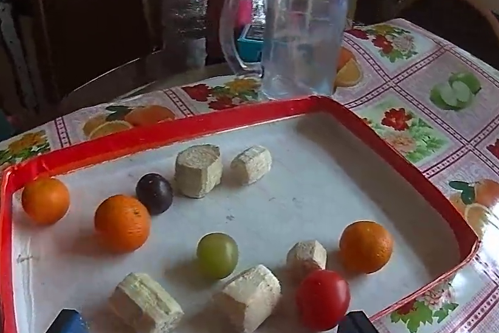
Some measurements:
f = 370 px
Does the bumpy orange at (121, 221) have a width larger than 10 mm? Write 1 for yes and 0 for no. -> 1
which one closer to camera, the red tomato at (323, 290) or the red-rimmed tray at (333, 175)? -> The red tomato
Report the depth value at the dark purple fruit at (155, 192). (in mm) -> Approximately 250 mm
